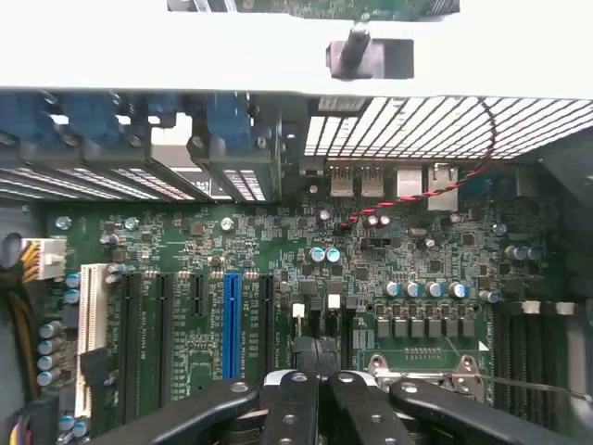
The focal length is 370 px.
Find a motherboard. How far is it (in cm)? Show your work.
Pixel: (213, 291)
Endpoints: (47, 318), (563, 284)
Apparent size = √((563 − 47)² + (318 − 284)²) = 517 px
Actual size ≈ 32.2 cm
Depth = focal length × actual size ÷ apparent size = 370 × 32.2 ÷ 517 = 23.0 cm
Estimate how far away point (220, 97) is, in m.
0.103
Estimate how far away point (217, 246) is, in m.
0.226
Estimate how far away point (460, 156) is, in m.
0.190
